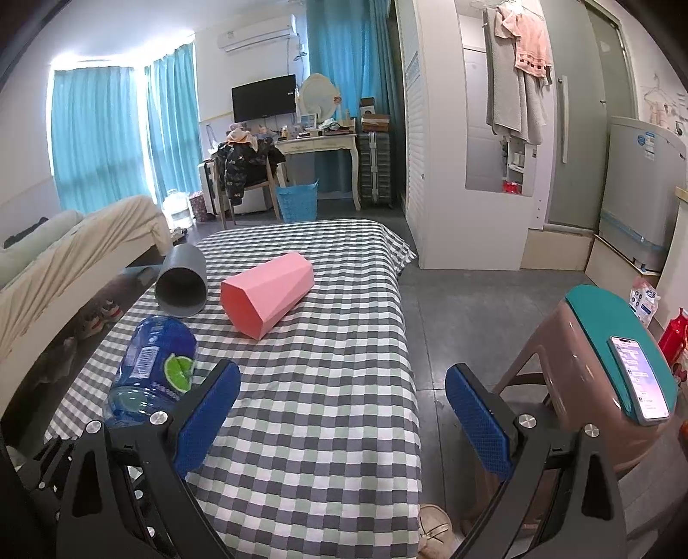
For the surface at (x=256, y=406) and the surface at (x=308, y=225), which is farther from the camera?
The surface at (x=308, y=225)
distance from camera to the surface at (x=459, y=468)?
519 mm
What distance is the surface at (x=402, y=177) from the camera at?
2230 mm
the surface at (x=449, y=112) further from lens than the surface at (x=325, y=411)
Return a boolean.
True
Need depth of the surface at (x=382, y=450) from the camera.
151 mm
